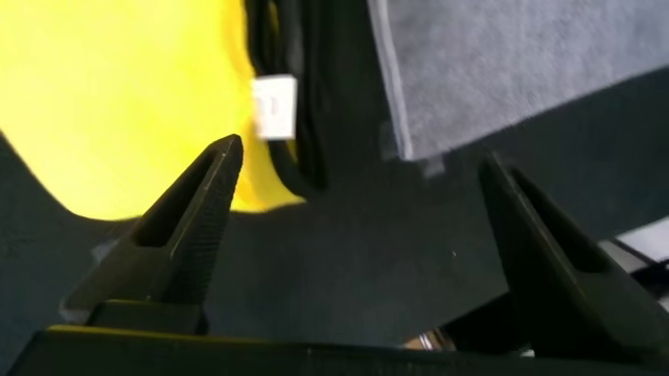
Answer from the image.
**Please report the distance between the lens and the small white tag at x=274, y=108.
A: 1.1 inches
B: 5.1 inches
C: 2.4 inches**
B

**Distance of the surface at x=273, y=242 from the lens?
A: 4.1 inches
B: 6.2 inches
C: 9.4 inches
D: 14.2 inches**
C

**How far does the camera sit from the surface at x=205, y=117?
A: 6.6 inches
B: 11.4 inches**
A

